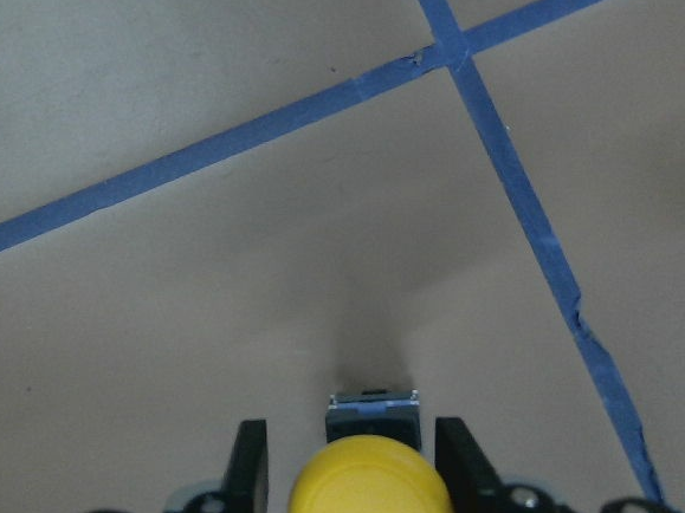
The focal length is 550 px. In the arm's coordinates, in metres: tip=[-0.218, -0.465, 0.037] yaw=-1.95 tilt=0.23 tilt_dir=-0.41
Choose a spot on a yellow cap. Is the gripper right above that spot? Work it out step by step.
Yellow cap: at (372, 492)
Spot straight below the gripper: (349, 452)
Error right in the image ≈ 0.003 m
Error up in the image ≈ -0.001 m
Image right, in the arm's axes = (cos(yaw), sin(yaw)) = (cos(-1.95), sin(-1.95)) = (-0.370, -0.929)
Image up, in the arm's axes = (-sin(yaw), cos(yaw)) = (0.929, -0.370)
Move = error right · image right + error up · image up = 0.003 · (-0.370, -0.929) + (-0.001) · (0.929, -0.370) = (-0.002, -0.002) m
Goal = tip + move = (-0.218, -0.465) + (-0.002, -0.002) = (-0.220, -0.467) m
Length of the move = √((-0.002)² + (-0.002)²) = 0.003 m
Lined up (within 0.02 m)? 0.003 < 0.02, so yes
